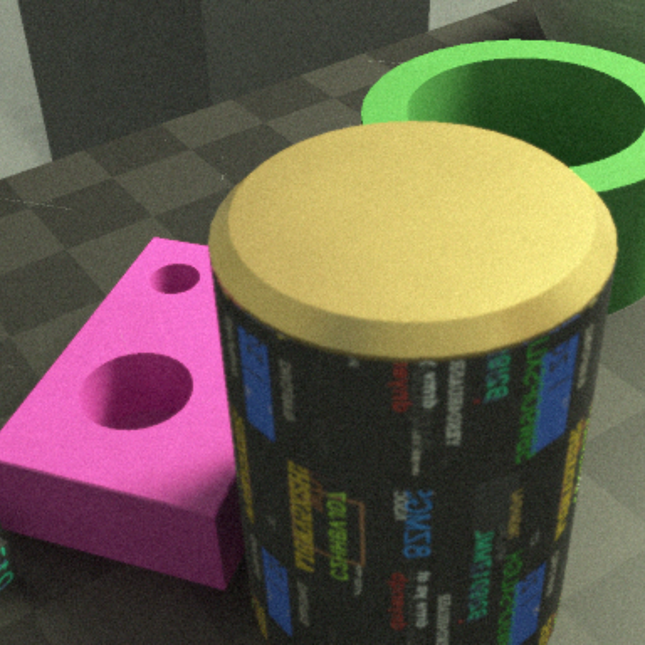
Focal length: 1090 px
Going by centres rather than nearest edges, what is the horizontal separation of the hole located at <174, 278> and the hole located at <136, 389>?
5.0 cm.
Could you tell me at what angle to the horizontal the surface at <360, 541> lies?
90°.
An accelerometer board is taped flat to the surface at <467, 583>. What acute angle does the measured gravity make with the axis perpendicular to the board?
90°.
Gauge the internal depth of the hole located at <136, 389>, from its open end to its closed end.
2.2 cm.
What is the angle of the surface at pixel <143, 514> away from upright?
0°.
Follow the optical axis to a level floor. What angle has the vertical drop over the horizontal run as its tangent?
39°.
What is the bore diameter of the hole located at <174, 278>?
1.5 cm.
